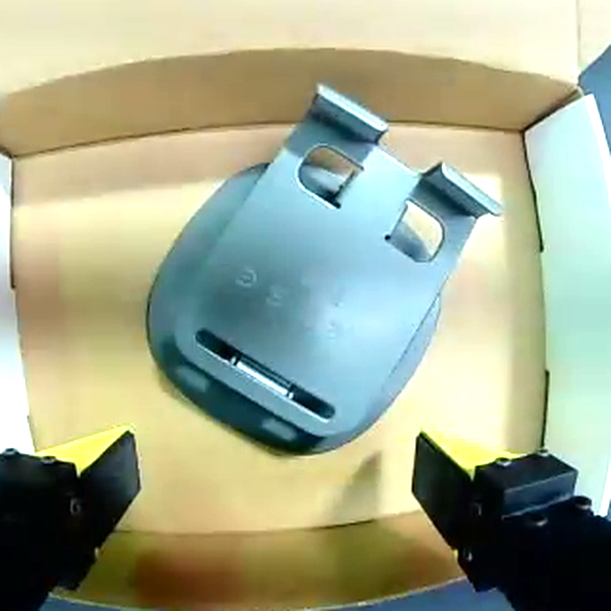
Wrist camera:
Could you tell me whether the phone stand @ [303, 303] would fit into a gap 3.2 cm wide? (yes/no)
No
